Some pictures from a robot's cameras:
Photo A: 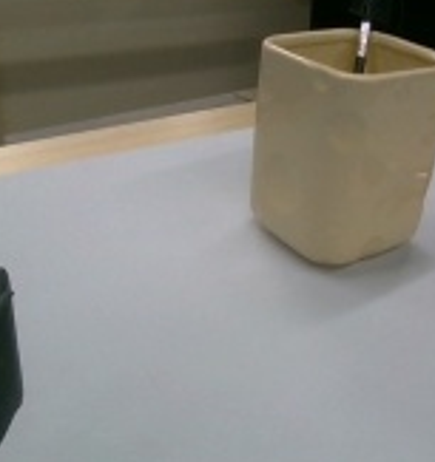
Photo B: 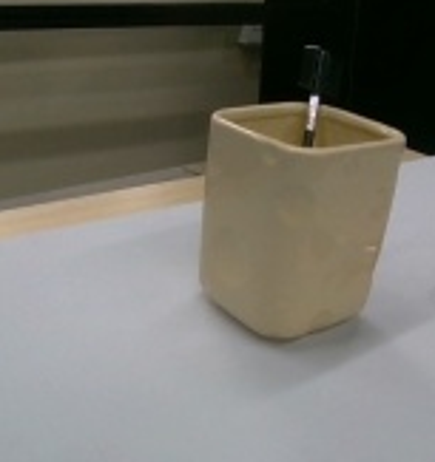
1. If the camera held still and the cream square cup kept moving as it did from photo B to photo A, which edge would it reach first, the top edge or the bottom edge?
the top edge
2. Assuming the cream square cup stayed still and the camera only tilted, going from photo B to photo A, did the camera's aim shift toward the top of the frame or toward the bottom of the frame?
toward the bottom of the frame
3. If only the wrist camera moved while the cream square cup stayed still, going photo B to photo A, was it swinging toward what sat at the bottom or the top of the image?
the bottom
